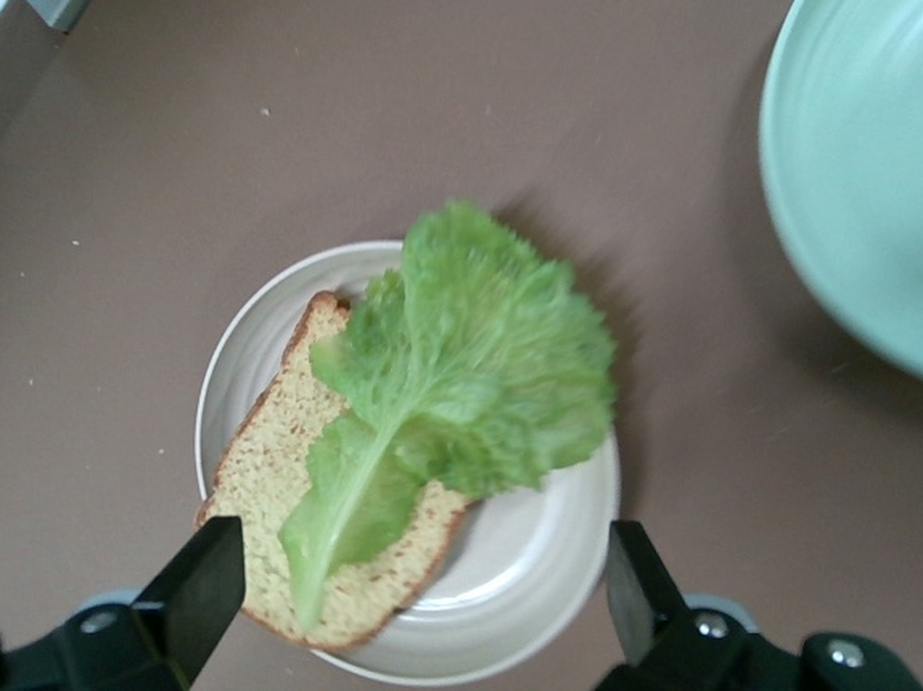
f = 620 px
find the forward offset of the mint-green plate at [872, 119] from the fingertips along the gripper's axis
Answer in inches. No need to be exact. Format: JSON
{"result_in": 3}
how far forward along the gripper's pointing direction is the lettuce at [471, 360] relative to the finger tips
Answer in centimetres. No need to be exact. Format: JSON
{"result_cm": 9}
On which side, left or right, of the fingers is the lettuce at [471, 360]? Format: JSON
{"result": "right"}
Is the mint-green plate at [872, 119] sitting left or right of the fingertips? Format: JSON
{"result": "right"}
